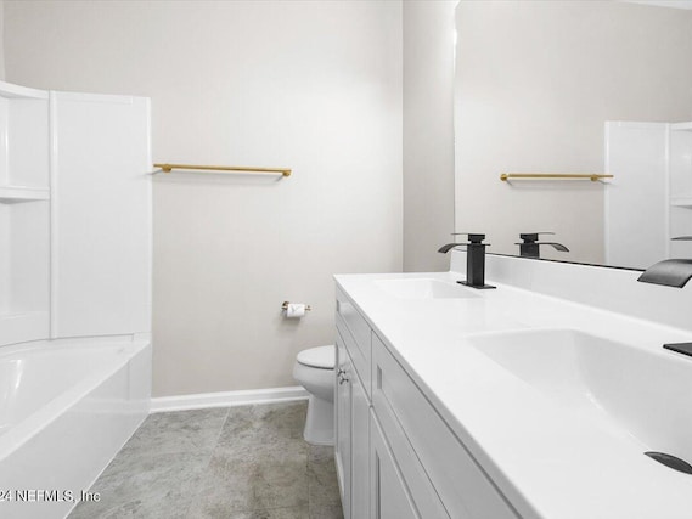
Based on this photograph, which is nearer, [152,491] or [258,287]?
[152,491]

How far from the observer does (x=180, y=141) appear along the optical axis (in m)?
2.17

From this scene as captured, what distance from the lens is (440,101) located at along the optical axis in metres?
1.74

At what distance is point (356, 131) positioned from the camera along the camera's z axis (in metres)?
2.33

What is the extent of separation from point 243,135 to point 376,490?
204 centimetres

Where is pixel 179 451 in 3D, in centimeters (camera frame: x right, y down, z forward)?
(-79, 91, 176)

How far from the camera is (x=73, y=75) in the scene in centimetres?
209

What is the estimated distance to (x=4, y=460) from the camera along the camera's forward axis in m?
1.07

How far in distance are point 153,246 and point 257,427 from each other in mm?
1189

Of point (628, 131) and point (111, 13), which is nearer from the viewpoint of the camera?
point (628, 131)

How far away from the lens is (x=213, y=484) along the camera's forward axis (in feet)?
5.00

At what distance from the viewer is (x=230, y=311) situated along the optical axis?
2.25 m

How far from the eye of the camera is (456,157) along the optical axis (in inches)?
61.0

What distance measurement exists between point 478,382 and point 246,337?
2.01 m

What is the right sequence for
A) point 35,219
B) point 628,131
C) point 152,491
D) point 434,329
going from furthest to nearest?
point 35,219
point 152,491
point 628,131
point 434,329

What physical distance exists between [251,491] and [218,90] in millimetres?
2100

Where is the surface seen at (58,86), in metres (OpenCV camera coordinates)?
(-1.59, -0.96, 2.08)

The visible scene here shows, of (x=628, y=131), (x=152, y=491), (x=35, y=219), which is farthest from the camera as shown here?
(x=35, y=219)

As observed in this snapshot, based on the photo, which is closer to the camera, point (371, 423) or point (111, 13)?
point (371, 423)

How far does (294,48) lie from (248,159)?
75 centimetres

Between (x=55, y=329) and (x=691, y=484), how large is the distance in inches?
103

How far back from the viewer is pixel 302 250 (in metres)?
2.30

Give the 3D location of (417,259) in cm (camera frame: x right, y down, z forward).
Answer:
(42, 0, 210)
